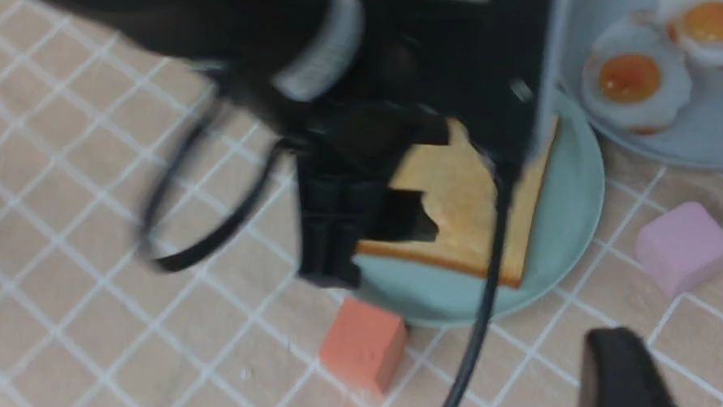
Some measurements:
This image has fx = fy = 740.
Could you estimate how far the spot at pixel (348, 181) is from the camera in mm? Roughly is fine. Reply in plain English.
Somewhere near 304 millimetres.

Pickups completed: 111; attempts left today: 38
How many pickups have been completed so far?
111 pickups

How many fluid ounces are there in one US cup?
8 fluid ounces

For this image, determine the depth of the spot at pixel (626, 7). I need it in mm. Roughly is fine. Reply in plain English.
The spot at pixel (626, 7) sits about 507 millimetres away.

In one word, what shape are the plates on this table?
Round

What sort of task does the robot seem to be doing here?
Handling breakfast food, it seems

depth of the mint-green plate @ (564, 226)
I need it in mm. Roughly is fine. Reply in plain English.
Maybe 435 millimetres.

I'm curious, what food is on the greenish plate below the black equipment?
A slice of toast

